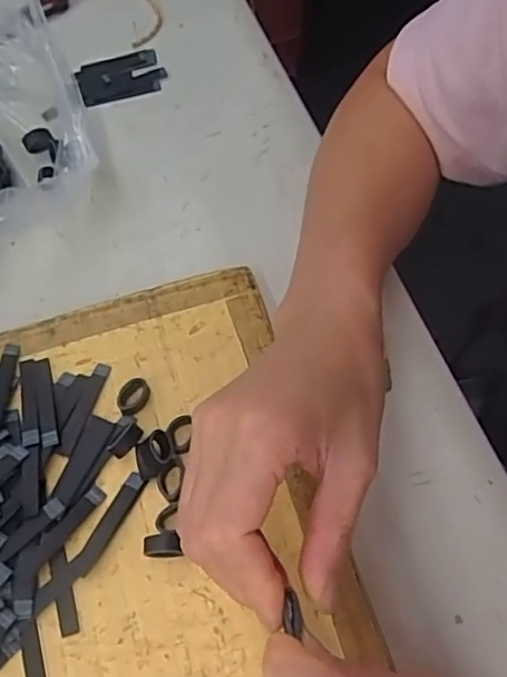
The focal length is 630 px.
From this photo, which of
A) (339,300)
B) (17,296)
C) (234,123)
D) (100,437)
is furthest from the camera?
(234,123)

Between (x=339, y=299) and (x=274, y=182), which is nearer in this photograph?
(x=339, y=299)

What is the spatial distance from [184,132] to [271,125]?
65mm

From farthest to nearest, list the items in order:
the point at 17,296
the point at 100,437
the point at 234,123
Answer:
the point at 234,123
the point at 17,296
the point at 100,437

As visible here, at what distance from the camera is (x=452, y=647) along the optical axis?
0.963 ft

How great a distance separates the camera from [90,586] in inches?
12.03

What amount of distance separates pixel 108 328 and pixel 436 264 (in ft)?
0.967

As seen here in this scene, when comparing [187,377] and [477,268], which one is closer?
[187,377]

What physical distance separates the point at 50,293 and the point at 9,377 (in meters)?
0.071

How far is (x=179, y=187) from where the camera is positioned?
457 mm

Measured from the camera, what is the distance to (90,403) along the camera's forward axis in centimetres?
35.9

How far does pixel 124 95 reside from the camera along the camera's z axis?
1.683ft

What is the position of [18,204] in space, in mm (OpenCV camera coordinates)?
(-140, -79, 381)

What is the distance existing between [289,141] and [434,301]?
0.183 m

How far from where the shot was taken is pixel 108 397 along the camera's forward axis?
0.360 m

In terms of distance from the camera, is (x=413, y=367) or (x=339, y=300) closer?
(x=339, y=300)

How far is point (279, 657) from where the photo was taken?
20.7cm

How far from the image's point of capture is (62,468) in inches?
13.27

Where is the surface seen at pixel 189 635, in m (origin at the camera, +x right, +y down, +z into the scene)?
(-0.031, 0.145, 0.292)

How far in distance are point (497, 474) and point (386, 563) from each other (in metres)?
0.078

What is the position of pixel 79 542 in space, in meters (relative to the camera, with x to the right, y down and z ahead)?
(-0.091, 0.107, 0.316)

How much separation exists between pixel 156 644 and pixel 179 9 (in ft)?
1.641

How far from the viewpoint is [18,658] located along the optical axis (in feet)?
0.950
